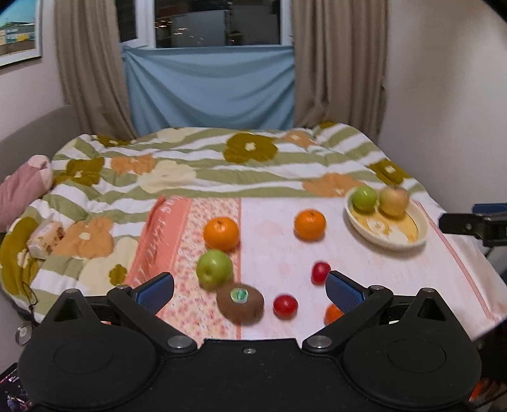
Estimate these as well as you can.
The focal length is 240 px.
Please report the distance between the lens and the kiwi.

Depth: 28.1 centimetres.

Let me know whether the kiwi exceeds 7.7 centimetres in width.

no

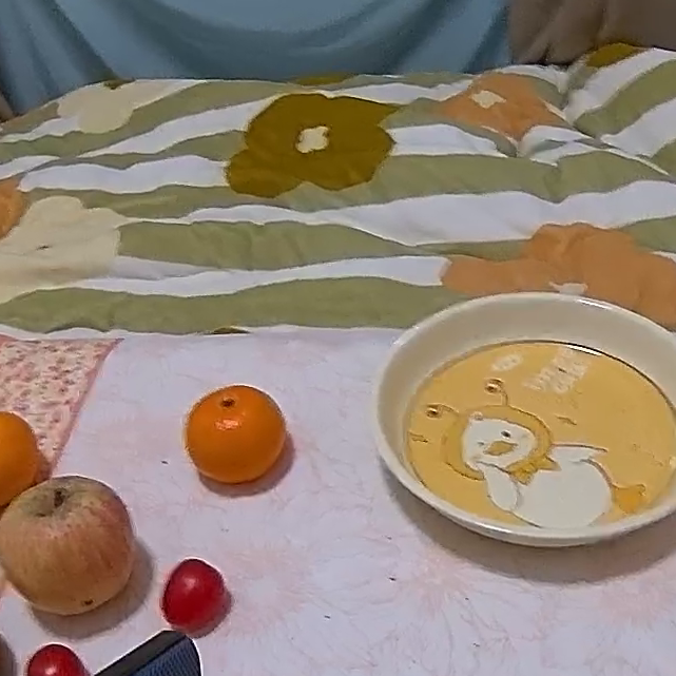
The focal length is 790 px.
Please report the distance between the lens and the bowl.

Depth: 46.7 centimetres.

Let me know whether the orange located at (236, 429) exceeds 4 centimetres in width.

yes

